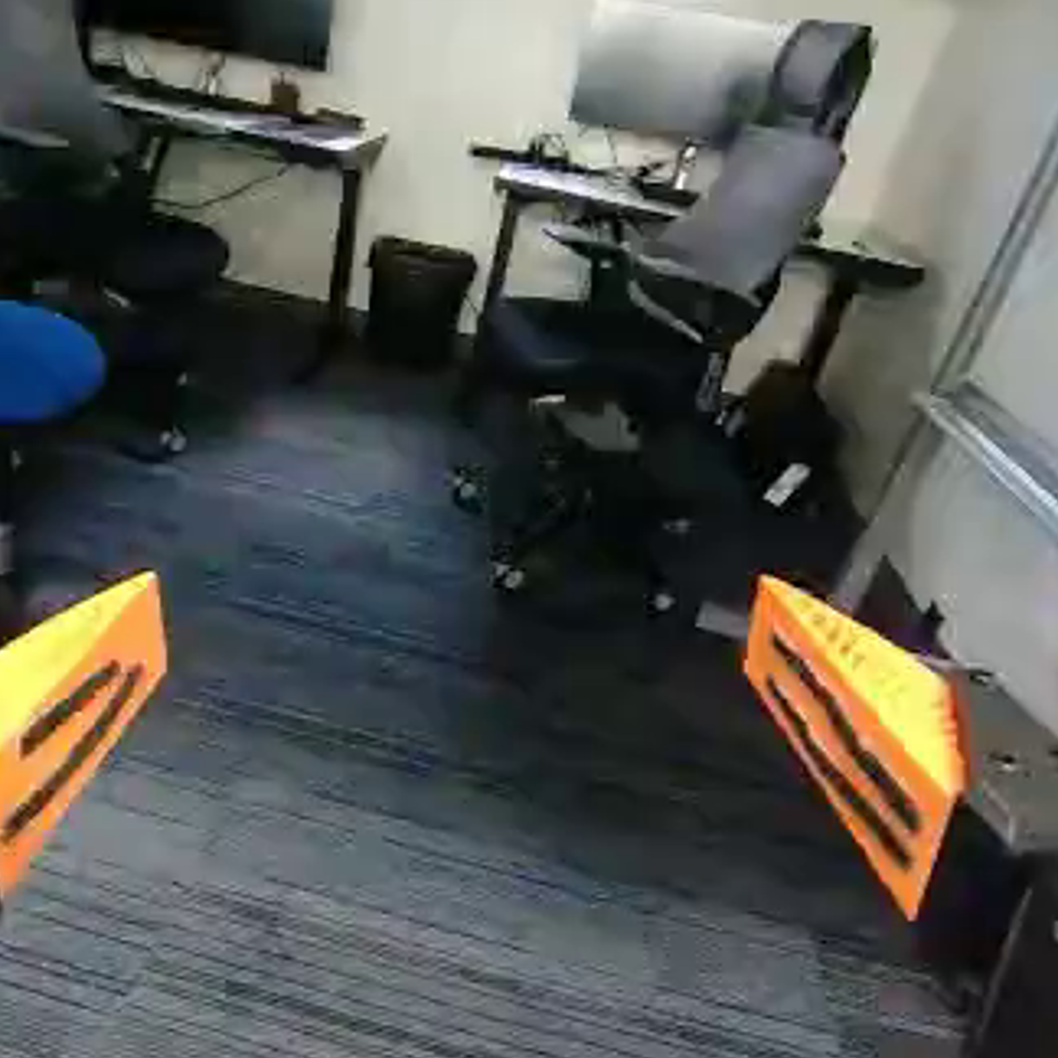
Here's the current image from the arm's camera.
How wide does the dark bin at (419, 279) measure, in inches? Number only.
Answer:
12.2
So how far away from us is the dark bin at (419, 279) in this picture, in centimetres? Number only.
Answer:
267.3
